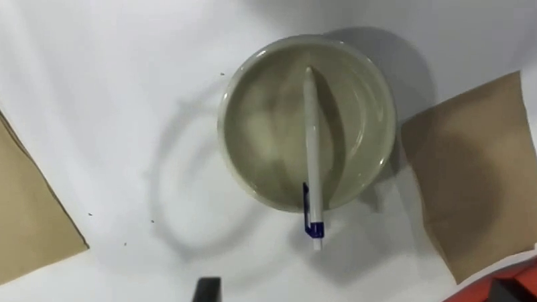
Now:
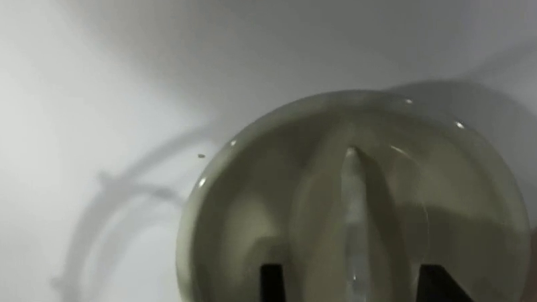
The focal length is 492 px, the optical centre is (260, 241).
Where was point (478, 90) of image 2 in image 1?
[381, 33]
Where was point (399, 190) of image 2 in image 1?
[337, 93]
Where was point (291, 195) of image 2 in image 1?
[275, 97]
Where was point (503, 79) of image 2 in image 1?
[395, 26]
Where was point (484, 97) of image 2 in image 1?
[384, 37]
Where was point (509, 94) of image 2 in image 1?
[399, 35]
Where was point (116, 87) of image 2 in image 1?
[172, 33]
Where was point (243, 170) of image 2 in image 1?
[248, 81]
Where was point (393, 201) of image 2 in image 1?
[333, 100]
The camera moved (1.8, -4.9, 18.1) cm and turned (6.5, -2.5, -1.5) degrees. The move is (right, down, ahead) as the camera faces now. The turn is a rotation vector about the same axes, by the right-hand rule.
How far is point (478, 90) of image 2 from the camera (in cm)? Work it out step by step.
In image 1: (381, 33)
Lens distortion: small
With the camera's turn undone = (381, 33) rotated by (-6.5, 2.5, 1.5) degrees = (403, 97)
Parallax in x = 403 - 478 = -75 px
Pixels from centre = 403 - 260 = 143 px
Depth = (focal length · move right - pixels from centre · move ahead) / parallax = (492 · 1.8 - 143 · 18.1) / (-75) = (885.6 - 2588.3) / (-75) = -1702.7 / (-75) = 22.7 cm
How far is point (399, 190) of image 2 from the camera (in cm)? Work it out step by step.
In image 1: (337, 93)
Lens distortion: small
With the camera's turn undone = (337, 93) rotated by (-6.5, 2.5, 1.5) degrees = (360, 153)
Parallax in x = 360 - 399 = -39 px
Pixels from centre = 360 - 260 = 100 px
Depth = (focal length · move right - pixels from centre · move ahead) / parallax = (492 · 1.8 - 100 · 18.1) / (-39) = (885.6 - 1810) / (-39) = -924.4 / (-39) = 23.7 cm
